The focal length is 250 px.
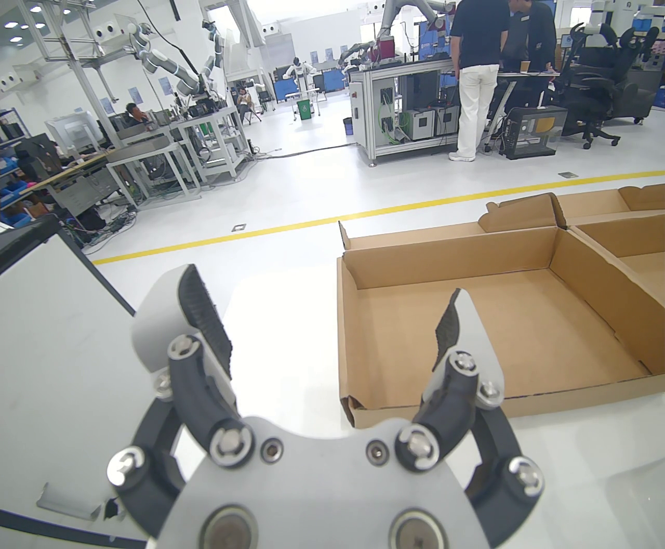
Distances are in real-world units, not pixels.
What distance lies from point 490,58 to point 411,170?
1.135 meters

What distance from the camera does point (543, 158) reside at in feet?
7.923

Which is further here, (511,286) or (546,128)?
(546,128)

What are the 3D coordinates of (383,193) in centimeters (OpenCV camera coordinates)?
(57.6, -81.5, 239.4)

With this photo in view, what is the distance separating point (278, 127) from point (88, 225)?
13.415ft

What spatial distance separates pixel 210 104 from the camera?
341.2 cm

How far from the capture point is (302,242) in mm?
2009

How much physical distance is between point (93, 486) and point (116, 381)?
0.179m

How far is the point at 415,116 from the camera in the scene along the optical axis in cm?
268.4

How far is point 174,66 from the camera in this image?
2688 millimetres

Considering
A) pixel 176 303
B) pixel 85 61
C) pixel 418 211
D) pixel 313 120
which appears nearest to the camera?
pixel 176 303

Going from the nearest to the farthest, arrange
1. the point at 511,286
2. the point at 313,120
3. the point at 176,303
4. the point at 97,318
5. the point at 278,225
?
the point at 176,303, the point at 511,286, the point at 97,318, the point at 278,225, the point at 313,120

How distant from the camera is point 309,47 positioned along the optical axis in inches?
182.37

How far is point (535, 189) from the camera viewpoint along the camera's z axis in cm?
202.5

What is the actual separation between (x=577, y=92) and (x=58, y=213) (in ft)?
19.181

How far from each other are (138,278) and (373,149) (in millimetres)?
2761

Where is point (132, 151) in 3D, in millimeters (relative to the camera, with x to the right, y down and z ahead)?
(-2483, -1644, 3073)

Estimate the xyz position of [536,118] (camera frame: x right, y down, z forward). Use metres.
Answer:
(2.166, -1.626, 2.349)

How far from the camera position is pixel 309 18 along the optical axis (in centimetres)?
429.8

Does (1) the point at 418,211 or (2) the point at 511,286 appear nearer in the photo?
(2) the point at 511,286

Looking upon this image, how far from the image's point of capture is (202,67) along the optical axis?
382.3 centimetres

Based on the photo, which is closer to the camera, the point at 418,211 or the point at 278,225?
the point at 418,211

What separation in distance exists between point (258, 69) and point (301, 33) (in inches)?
45.07
